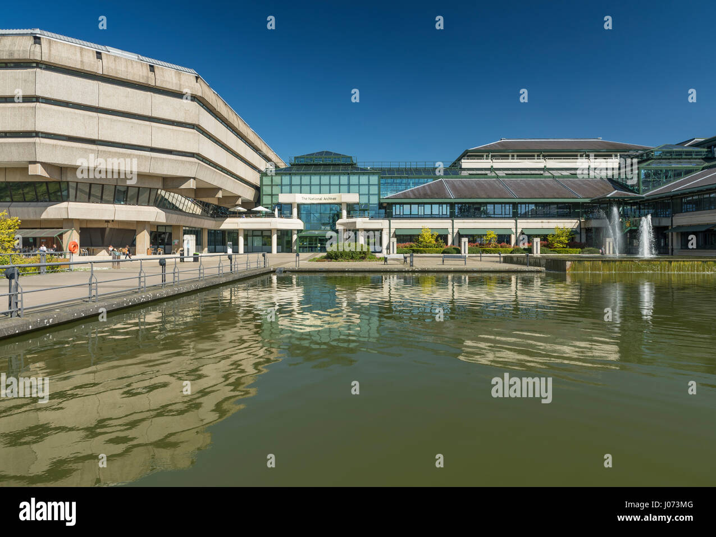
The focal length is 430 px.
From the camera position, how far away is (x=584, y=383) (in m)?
6.78

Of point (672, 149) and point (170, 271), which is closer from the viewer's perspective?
point (170, 271)

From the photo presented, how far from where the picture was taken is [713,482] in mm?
4055

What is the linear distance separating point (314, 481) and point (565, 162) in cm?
8021

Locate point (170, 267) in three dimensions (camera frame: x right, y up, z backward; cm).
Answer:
(-1623, 7, -3689)

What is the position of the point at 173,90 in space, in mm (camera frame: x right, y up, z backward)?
(-21746, 21042, -50336)

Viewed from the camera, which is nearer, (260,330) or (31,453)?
(31,453)

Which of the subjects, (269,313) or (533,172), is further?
(533,172)

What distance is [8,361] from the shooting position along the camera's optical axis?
8171 millimetres

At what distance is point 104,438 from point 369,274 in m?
24.7

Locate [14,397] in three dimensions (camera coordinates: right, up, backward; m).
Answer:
(-5.05, -1.89, -6.26)

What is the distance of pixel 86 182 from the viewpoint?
156 feet

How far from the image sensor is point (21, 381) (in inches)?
274

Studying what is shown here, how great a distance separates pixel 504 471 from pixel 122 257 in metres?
48.0

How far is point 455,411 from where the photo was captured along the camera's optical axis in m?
5.71

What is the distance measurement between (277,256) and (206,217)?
15.9 meters

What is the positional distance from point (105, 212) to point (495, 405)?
5242cm

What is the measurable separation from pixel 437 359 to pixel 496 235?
5649cm

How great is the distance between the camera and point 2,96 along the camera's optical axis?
42.7 m

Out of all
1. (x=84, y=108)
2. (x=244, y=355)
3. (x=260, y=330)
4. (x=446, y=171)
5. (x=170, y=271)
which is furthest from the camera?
(x=446, y=171)

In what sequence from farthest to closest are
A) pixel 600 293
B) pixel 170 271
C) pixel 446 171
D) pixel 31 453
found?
pixel 446 171
pixel 170 271
pixel 600 293
pixel 31 453

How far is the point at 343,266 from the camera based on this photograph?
3253cm

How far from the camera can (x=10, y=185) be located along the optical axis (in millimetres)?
46167
